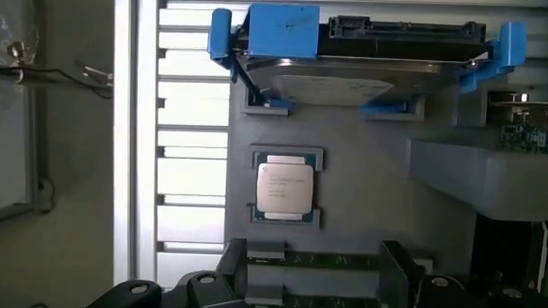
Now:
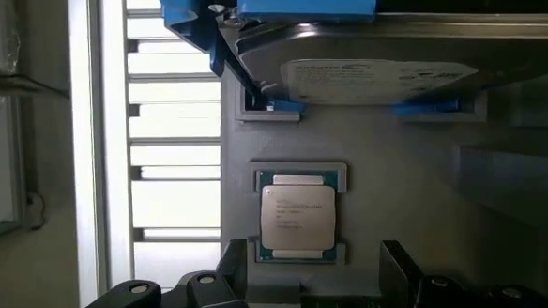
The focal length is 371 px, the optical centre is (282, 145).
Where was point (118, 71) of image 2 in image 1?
[150, 73]
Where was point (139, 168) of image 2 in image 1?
[163, 148]
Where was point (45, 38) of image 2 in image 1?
[61, 34]
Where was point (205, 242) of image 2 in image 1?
[213, 207]
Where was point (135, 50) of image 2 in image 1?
[164, 56]
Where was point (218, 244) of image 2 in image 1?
[223, 209]
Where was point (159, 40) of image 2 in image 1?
[184, 50]
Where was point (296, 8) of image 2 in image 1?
[277, 53]
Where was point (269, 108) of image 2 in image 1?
[266, 105]
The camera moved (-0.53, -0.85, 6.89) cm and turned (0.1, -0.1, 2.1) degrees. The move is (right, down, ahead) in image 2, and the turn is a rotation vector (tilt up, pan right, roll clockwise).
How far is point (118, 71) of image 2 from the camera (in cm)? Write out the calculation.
In image 1: (150, 73)
Lens distortion: small
Without the rotation = (150, 73) rotated by (-0.1, 0.1, -2.1) degrees = (148, 79)
Shift in x = 148 - 118 = 30 px
Pixels from centre = 148 - 282 = -134 px
Depth = (focal length * move right - pixels from centre * move ahead) / shift = (371 * (-0.53) - (-134) * 6.89) / 30 = (-196.63 - (-923.26)) / 30 = 726.63 / 30 = 24.2 cm
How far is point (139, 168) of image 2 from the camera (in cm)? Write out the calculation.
In image 1: (163, 148)
Lens distortion: small
Without the rotation = (163, 148) rotated by (-0.1, 0.1, -2.1) degrees = (164, 153)
Shift in x = 164 - 139 = 25 px
Pixels from centre = 164 - 282 = -118 px
Depth = (focal length * move right - pixels from centre * move ahead) / shift = (371 * (-0.53) - (-118) * 6.89) / 25 = (-196.63 - (-813.02)) / 25 = 616.39 / 25 = 24.7 cm
